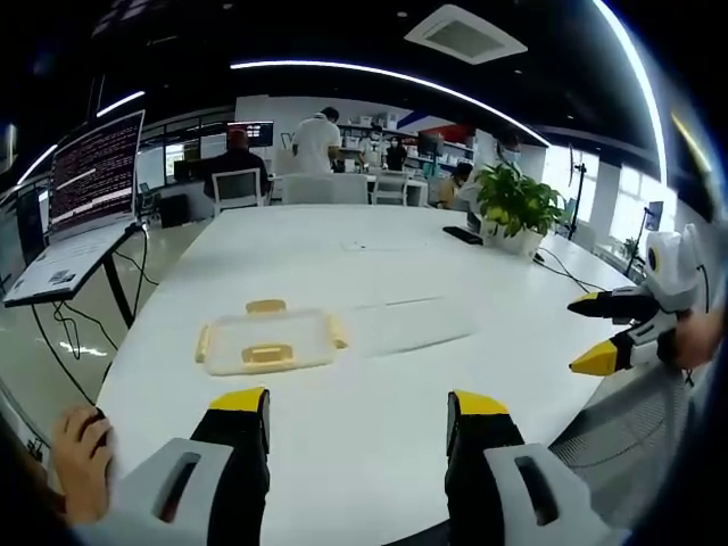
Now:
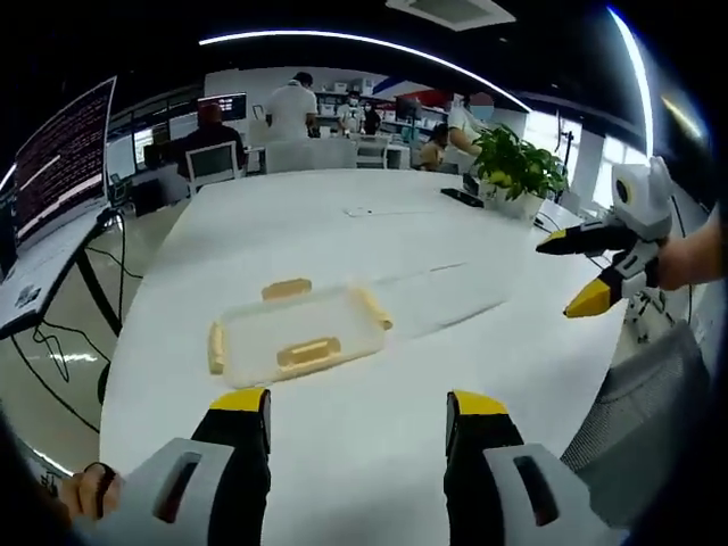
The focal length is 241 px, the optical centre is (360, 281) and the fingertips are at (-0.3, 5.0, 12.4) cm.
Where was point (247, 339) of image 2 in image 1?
[228, 340]
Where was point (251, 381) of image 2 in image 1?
[225, 371]
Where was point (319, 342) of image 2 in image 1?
[274, 348]
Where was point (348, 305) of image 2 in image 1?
[316, 325]
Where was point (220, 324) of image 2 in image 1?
[210, 327]
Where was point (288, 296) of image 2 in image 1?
[268, 312]
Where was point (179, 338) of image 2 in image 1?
[178, 333]
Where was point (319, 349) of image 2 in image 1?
[273, 353]
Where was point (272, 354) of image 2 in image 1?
[244, 354]
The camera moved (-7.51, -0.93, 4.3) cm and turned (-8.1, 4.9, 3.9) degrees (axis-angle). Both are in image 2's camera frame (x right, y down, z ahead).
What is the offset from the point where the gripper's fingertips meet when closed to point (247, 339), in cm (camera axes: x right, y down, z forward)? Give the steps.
Match in image 1: (228, 340)
Lens distortion: too large to triangulate
Depth by eye ≈ 24.1 cm
Right of the camera ≈ -12.5 cm
Down from the camera ≈ 6.4 cm
Offset = (right, down, depth) - fingertips = (-12.5, 6.4, 24.1) - (-0.3, 5.0, 12.4) = (-12.2, 1.4, 11.7) cm
Between the fingers? no
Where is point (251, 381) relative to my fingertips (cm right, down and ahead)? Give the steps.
Match in image 1: (225, 371)
Lens distortion: too large to triangulate
Depth by eye ≈ 20.0 cm
Right of the camera ≈ -10.4 cm
Down from the camera ≈ 9.6 cm
Offset = (right, down, depth) - fingertips = (-10.4, 9.6, 20.0) - (-0.3, 5.0, 12.4) = (-10.1, 4.6, 7.6) cm
Between the fingers? no
